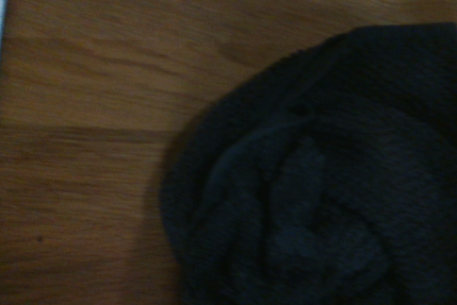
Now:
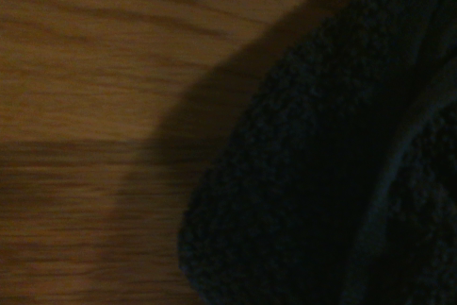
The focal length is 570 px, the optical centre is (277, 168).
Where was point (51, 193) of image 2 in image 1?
[74, 154]
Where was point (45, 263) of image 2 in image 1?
[65, 192]
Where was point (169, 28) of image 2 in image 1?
[150, 71]
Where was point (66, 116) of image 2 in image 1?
[89, 114]
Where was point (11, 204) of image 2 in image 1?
[53, 158]
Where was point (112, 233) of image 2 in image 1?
[102, 180]
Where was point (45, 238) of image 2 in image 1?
[67, 178]
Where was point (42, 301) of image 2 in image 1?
[60, 213]
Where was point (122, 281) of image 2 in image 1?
[104, 207]
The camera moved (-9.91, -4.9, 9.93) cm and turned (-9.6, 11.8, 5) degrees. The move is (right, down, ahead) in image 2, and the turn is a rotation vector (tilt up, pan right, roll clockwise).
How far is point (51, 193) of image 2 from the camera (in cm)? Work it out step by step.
Match in image 1: (74, 154)
Lens distortion: small
Corrected for the turn = (74, 154) rotated by (9.6, -11.8, -5) degrees = (-81, 76)
Parallax in x = -81 - 51 = -132 px
Pixels from centre = -81 - 277 = -358 px
Depth = (focal length × move right - pixels from centre × move ahead) / parallax = (570 × (-9.91) - (-358) × 9.93) / (-132) = (-5648.7 - (-3554.94)) / (-132) = -2093.76 / (-132) = 15.9 cm
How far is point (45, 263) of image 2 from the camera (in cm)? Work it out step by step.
Match in image 1: (65, 192)
Lens distortion: small
Corrected for the turn = (65, 192) rotated by (9.6, -11.8, -5) degrees = (-84, 119)
Parallax in y = 119 - 263 = -144 px
Pixels from centre = 119 - 168 = -49 px
Depth = (focal length × move down - pixels from centre × move ahead) / parallax = (570 × (-4.9) - (-49) × 9.93) / (-144) = (-2793 - (-486.57)) / (-144) = -2306.43 / (-144) = 16.0 cm
